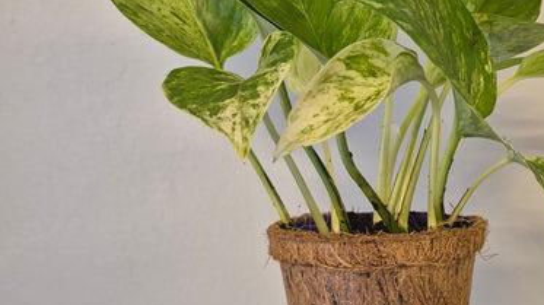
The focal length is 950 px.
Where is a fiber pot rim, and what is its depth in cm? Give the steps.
Pixel: (375, 247)
Endpoints: (270, 250), (483, 241)
Apparent span = √((483 − 270)² + (250 − 241)²) = 213 px
Physical span ≈ 7.9 cm
Distance = focal length × physical span ÷ apparent span = 950 × 7.9 ÷ 213 = 35.2 cm
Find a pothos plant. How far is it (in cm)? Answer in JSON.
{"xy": [324, 22], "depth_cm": 34.7}
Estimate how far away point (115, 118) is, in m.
0.523
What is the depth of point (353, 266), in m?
0.351
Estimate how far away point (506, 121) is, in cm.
52.4
